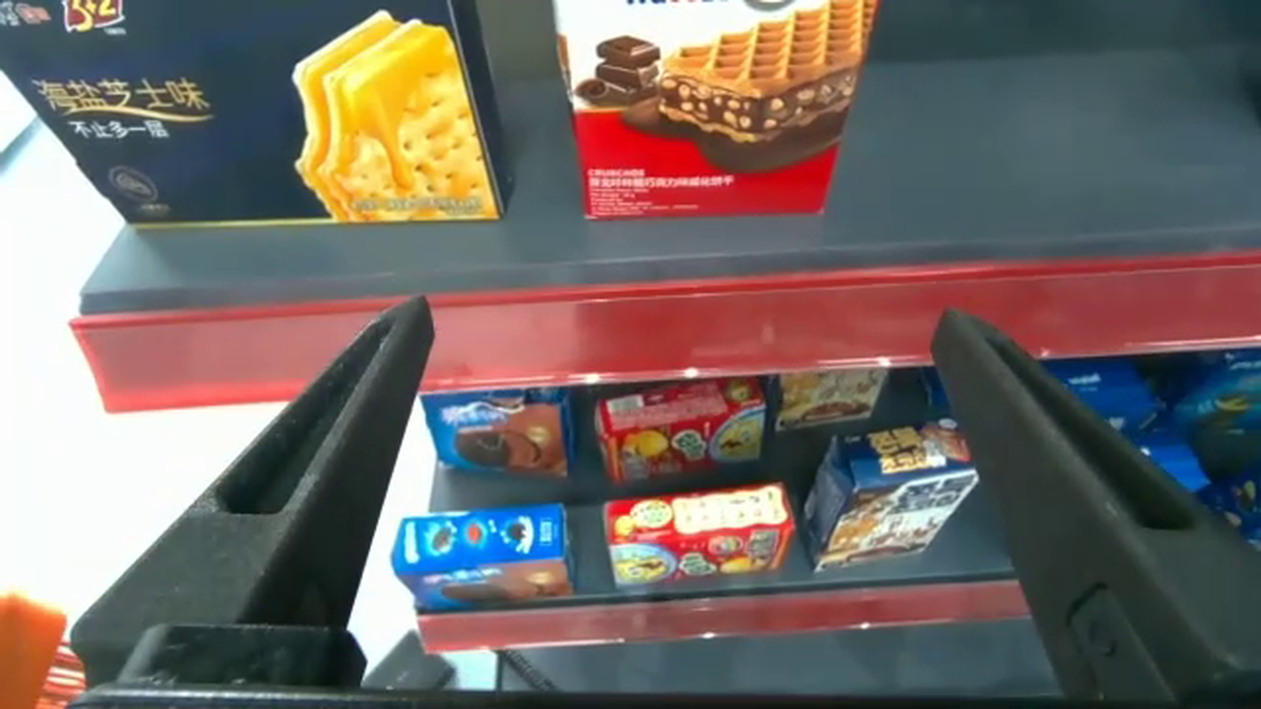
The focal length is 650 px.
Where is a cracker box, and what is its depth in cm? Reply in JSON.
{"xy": [712, 79], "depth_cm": 21.2}
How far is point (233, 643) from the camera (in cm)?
6.2
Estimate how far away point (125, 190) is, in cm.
25.9
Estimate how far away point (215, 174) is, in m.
0.25
